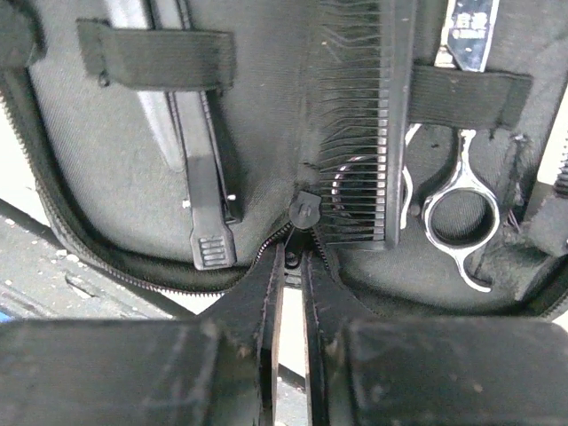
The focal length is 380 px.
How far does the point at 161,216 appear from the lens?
151 millimetres

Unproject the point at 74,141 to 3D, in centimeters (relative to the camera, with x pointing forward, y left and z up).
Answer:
(14.0, 7.4, 2.5)

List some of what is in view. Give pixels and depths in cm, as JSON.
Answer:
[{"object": "elastic strap", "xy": [154, 58], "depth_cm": 11.0}, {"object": "open zip case", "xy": [93, 151], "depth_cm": 14.1}]

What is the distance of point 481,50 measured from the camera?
0.099m

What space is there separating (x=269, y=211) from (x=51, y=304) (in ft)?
0.414

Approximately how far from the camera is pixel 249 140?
0.415 ft

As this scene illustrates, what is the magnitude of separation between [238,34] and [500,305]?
5.09 inches

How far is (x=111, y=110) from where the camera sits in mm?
132

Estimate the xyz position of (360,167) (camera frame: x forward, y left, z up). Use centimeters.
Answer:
(11.8, -2.4, 1.4)

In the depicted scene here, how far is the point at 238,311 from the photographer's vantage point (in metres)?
0.084

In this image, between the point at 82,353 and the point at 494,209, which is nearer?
the point at 82,353

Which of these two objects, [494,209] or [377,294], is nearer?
[494,209]

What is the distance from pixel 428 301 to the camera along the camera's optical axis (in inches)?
5.55

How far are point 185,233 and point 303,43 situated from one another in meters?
0.084

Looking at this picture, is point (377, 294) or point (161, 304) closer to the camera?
point (377, 294)

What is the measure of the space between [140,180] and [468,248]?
0.118 meters

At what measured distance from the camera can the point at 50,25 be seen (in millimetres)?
117

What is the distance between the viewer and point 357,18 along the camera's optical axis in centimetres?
10.0
